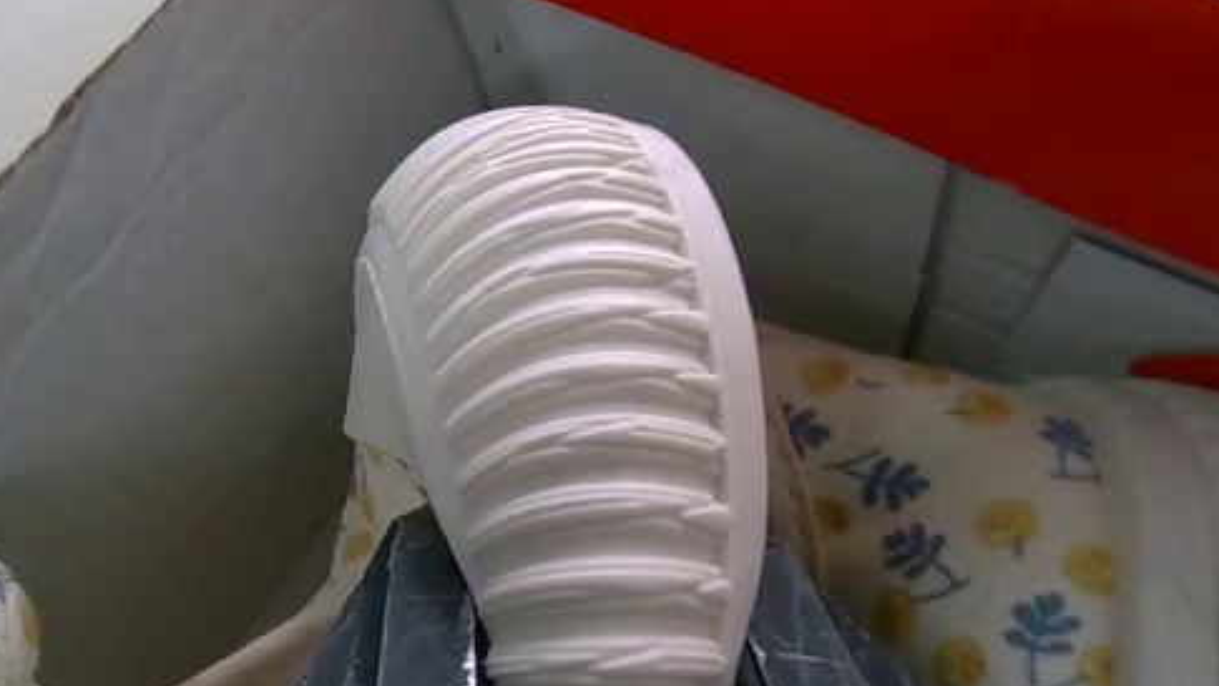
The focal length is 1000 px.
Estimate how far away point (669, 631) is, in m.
0.064
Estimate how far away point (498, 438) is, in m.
0.069
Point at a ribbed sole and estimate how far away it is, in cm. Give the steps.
Pixel: (549, 275)
Opposite edges: (452, 548), (764, 460)
Size in the image = √((764 − 452)² + (548 − 460)²) = 324 px
Physical size ≈ 2.3 cm
Distance = focal length × physical size ÷ size in the image = 1000 × 2.3 ÷ 324 = 7.1 cm
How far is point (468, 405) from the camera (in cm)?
7.1
